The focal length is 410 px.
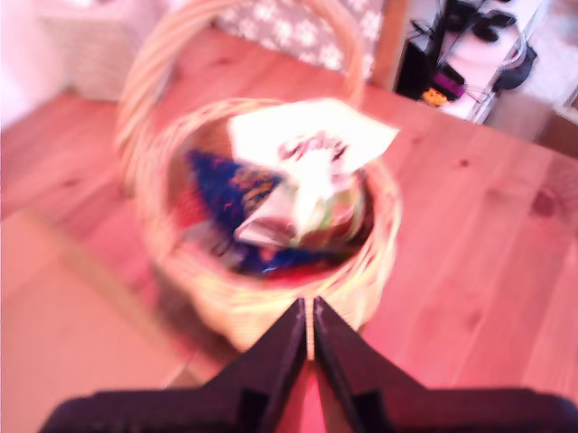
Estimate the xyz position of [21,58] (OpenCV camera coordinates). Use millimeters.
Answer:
(-350, -209, 521)

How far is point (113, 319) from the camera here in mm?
327

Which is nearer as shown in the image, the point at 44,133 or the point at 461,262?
the point at 461,262

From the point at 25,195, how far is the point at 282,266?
36.4 centimetres

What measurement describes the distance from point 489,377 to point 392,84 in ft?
1.315

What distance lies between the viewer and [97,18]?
48.6 cm

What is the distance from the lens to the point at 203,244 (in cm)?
28.5

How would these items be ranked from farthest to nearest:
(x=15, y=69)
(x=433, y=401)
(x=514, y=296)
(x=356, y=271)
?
(x=15, y=69)
(x=514, y=296)
(x=356, y=271)
(x=433, y=401)

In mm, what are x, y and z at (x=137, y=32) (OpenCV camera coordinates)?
(-189, -228, 493)

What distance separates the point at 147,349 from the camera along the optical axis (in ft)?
1.002

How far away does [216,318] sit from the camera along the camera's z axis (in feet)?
0.926

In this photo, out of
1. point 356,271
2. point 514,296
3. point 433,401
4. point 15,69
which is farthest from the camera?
point 15,69

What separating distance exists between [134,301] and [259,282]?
4.99 inches

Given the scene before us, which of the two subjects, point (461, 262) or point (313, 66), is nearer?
point (461, 262)

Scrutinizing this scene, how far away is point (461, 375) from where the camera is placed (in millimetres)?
342

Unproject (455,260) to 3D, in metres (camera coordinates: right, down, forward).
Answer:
(0.159, 0.039, 0.407)

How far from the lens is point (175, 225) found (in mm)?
294

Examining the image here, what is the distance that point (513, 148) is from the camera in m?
0.493

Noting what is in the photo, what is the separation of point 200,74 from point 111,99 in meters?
0.132

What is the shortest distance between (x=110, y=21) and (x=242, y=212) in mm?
352

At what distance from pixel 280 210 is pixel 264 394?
0.217m

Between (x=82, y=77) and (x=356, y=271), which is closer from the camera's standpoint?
(x=356, y=271)

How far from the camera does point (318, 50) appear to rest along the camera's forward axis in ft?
1.999
